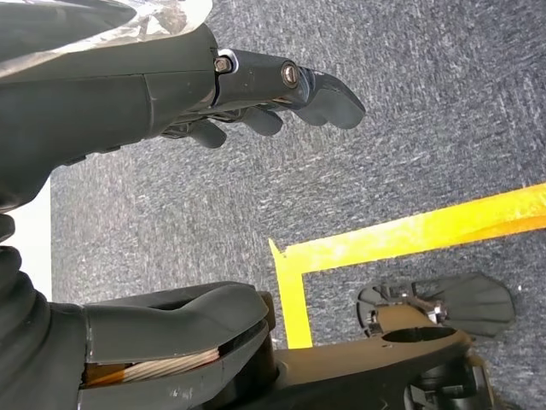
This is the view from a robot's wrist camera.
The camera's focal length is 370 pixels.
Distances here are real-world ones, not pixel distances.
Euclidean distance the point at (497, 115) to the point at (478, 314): 11 inches.
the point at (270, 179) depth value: 30 inches.
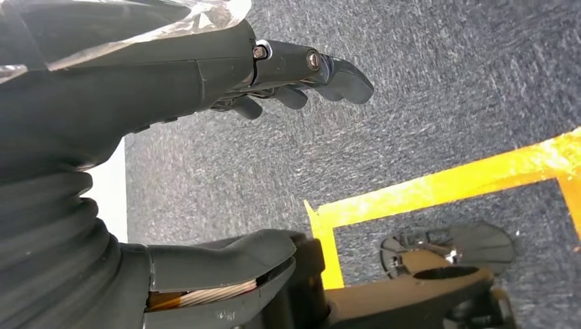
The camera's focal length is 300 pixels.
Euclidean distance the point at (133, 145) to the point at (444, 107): 49 inches.
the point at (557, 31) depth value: 19 inches.
